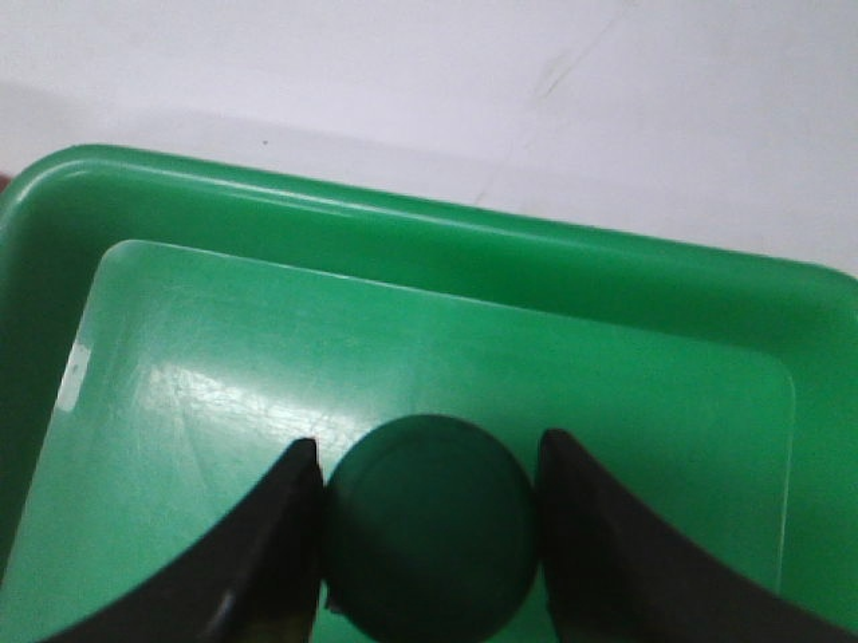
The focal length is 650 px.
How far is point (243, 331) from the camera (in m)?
0.189
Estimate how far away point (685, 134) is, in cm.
19.6
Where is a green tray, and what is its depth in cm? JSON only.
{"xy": [699, 365], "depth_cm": 18.3}
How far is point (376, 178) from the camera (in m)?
0.196
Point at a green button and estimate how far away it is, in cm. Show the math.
Pixel: (431, 539)
Edges: (326, 529), (534, 529)
Apparent size = 534 - 326 = 208 px
True size ~ 3.2 cm
Depth = focal length * true size / apparent size = 650 * 3.2 / 208 = 10.0 cm
